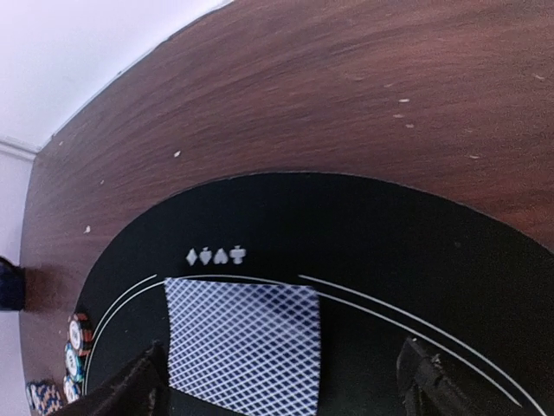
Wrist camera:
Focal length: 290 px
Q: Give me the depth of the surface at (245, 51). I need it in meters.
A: 0.179 meters.
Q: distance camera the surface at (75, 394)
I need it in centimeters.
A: 20.3 centimeters.
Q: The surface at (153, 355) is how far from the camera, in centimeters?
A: 8.6 centimeters.
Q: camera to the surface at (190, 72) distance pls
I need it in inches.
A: 8.1 inches.
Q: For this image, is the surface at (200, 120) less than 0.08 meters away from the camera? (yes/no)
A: No.
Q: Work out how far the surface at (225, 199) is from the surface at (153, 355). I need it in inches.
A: 3.5 inches.
